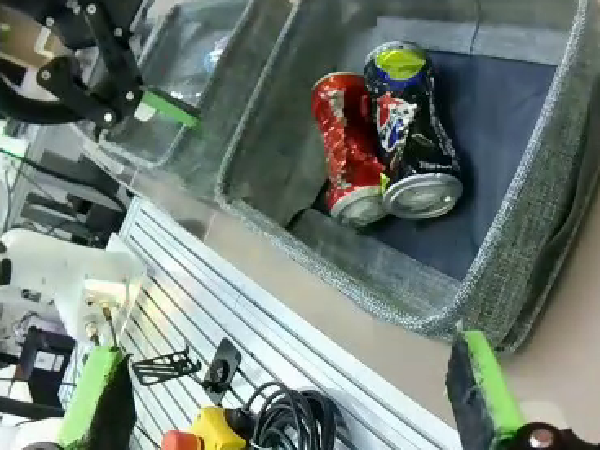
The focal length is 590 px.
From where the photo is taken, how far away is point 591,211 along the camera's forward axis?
1.090 feet

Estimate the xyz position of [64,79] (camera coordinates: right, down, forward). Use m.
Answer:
(-0.143, -0.088, 0.333)

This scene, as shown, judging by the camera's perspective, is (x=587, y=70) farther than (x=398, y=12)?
No

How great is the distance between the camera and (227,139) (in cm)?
55.6

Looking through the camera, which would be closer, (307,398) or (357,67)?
(357,67)

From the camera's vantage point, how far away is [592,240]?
12.87 inches

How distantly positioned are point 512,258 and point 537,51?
0.168 metres

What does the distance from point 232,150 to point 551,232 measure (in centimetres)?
28.5

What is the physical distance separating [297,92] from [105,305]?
2.378 ft

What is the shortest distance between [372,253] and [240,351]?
39.6cm

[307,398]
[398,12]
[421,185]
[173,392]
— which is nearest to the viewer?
[421,185]

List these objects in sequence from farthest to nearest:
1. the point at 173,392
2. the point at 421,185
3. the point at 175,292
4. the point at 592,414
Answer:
the point at 175,292 > the point at 173,392 > the point at 421,185 > the point at 592,414

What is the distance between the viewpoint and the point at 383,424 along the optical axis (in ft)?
1.898

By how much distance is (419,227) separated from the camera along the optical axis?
0.427 m

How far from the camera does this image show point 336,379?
25.55 inches

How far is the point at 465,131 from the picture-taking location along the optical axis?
419 millimetres

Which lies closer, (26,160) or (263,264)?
(263,264)

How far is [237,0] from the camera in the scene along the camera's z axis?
25.21 inches

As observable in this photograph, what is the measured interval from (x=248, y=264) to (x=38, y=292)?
661mm

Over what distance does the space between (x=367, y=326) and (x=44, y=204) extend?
7.757 feet

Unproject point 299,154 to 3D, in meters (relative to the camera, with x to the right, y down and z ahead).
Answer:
(-0.001, -0.065, 0.543)

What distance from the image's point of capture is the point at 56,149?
2439 mm

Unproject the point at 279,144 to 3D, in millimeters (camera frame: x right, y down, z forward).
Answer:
(-18, -73, 533)
